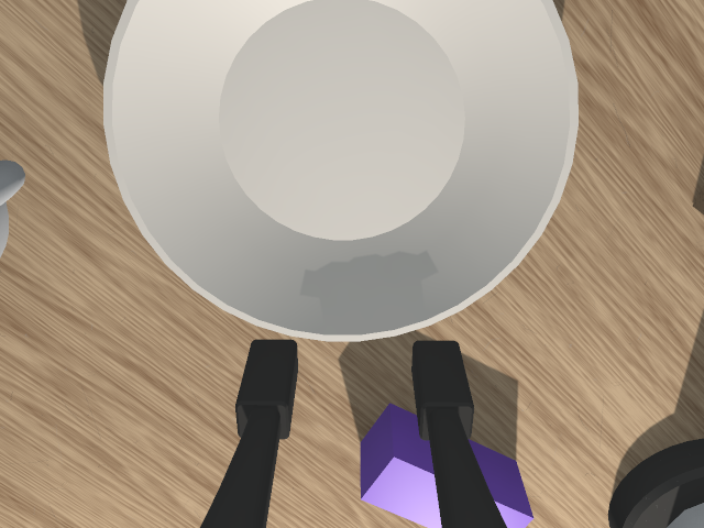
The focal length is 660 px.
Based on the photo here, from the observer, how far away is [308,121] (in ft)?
0.808

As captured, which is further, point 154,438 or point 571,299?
point 154,438

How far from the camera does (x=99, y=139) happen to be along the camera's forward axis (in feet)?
0.832

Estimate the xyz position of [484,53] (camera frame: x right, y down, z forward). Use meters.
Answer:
(0.046, -0.074, 0.230)

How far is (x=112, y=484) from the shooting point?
1.097ft

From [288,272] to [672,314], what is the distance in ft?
0.554

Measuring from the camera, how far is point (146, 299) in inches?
11.25

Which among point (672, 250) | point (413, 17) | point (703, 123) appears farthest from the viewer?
point (672, 250)

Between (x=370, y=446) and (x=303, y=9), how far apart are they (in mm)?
193

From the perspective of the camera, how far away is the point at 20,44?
0.781 ft

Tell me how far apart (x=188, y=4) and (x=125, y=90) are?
0.118 ft

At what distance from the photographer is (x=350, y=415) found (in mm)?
314

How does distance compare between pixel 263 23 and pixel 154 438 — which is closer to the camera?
pixel 263 23

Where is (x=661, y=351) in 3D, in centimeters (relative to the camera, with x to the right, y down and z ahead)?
(14.0, 4.0, 29.7)

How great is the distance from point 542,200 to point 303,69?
99 mm

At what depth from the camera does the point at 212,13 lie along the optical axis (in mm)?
223

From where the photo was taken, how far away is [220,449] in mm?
324

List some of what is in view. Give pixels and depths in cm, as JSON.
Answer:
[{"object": "plate", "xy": [341, 152], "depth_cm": 25.2}, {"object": "block", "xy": [411, 474], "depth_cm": 28.3}]
